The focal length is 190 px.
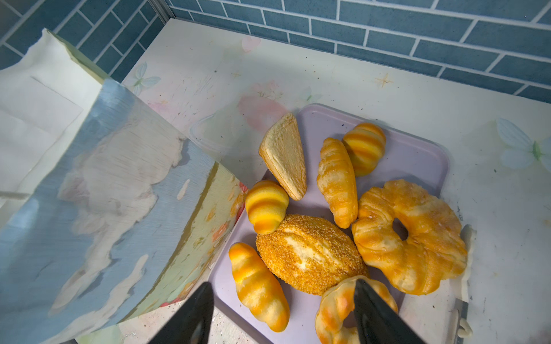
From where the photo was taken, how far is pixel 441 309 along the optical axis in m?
0.27

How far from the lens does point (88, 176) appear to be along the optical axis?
13.3cm

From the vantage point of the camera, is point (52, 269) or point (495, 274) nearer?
point (52, 269)

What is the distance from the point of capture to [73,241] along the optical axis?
13.9 cm

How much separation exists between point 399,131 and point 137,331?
566mm

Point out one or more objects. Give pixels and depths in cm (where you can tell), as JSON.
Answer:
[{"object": "seeded loaf", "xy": [306, 253], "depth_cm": 26.3}, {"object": "twisted ring", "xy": [337, 310]}, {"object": "tray", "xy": [417, 161], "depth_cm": 32.8}, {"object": "bag", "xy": [119, 193], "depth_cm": 15.5}]

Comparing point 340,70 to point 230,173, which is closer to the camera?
point 230,173

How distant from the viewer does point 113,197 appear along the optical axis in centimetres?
15.2

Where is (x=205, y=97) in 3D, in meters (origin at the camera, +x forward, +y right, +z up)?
(0.474, -0.184, 0.190)

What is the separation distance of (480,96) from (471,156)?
0.12 m

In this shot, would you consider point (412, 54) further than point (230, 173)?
Yes

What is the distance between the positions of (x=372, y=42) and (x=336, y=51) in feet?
0.27

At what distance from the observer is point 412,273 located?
0.24m

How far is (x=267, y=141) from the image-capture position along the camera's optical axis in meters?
0.30

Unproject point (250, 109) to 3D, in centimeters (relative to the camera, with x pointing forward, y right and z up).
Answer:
(43.4, -6.7, 14.8)

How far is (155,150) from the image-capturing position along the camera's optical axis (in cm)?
16.8

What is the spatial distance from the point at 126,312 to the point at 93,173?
181mm

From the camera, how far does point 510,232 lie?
0.28 meters
